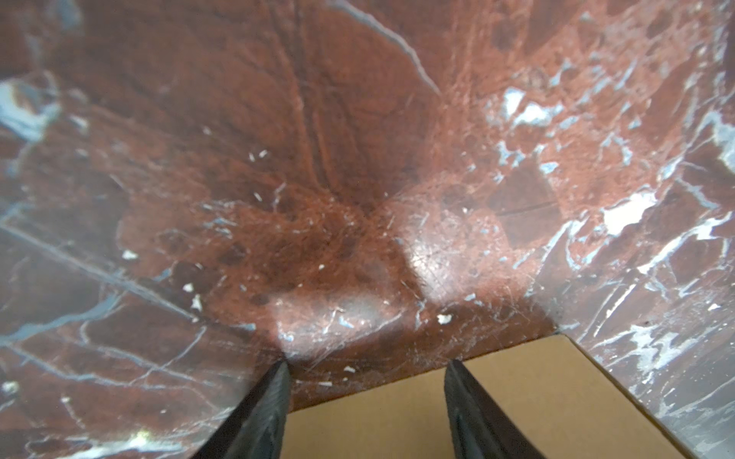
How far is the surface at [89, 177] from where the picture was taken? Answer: 5.7 cm
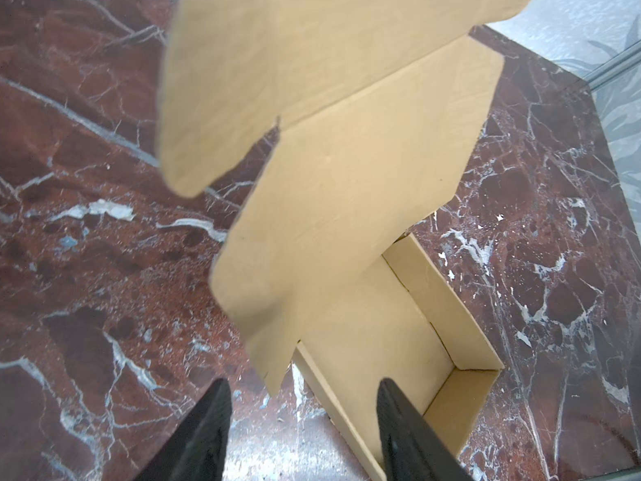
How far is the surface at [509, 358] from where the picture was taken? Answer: 35.9 cm
